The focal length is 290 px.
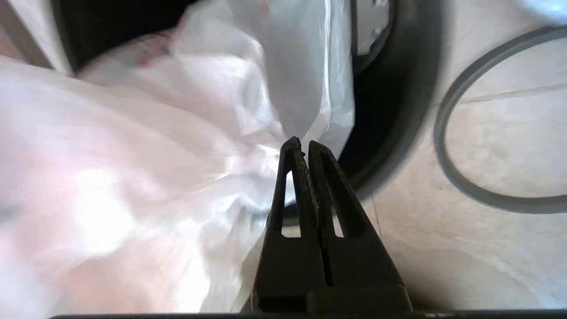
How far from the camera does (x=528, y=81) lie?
13.15 inches

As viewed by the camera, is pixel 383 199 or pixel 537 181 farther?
pixel 383 199

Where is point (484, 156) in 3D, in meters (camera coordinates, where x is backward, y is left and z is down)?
(-0.400, -0.283, -0.006)

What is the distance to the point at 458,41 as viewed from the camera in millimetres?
335

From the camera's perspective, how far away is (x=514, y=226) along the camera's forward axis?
44.4cm

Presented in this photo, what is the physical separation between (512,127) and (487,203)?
0.13 metres

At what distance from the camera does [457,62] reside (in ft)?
1.14

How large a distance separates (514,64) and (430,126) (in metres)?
0.12

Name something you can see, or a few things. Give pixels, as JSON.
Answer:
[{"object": "hoop", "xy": [448, 145]}]

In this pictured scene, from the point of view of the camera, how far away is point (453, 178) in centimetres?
43.0

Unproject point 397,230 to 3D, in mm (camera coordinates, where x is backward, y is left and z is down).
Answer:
(-527, -208, 130)

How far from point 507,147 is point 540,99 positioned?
71 mm

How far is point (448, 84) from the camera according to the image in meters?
0.36

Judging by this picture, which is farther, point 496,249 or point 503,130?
point 496,249

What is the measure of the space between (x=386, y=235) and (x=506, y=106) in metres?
0.29

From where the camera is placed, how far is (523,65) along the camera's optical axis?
32.7 cm

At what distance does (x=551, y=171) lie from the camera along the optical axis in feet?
1.25
